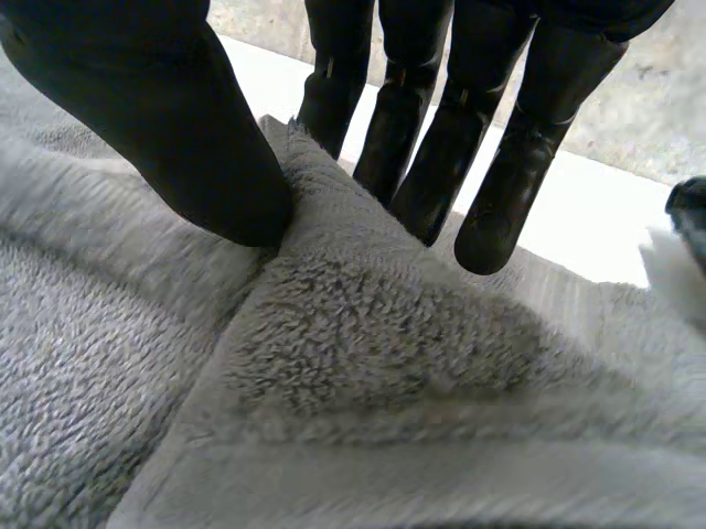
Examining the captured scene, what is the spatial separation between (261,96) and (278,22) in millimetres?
279

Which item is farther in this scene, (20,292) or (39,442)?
(20,292)

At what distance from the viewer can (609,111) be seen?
0.499 metres

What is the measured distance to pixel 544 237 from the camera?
0.889 ft

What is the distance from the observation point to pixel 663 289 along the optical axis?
0.782 feet

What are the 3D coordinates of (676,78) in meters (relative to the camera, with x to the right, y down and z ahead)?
(0.353, -0.197, 0.464)

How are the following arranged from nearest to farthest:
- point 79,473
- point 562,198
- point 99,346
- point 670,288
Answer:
point 79,473 → point 99,346 → point 670,288 → point 562,198

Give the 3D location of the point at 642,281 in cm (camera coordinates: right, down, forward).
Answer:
(16.9, 1.2, 24.9)

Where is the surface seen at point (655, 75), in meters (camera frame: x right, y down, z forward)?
(0.335, -0.203, 0.470)

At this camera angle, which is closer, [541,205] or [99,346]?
[99,346]

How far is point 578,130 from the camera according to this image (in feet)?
1.703

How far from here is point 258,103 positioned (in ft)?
1.186

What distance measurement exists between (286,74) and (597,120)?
0.367m

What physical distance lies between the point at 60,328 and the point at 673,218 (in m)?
0.294

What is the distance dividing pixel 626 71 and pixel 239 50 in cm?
46.3

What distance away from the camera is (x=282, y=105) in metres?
0.374

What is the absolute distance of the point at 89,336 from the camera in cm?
12.3

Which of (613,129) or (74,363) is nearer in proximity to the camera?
(74,363)

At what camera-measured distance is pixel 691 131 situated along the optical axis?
1.575 feet

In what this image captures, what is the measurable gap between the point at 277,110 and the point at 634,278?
282 millimetres

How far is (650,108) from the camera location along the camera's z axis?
1.589ft

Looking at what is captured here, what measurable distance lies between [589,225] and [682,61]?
0.297 m

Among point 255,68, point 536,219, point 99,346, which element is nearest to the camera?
point 99,346
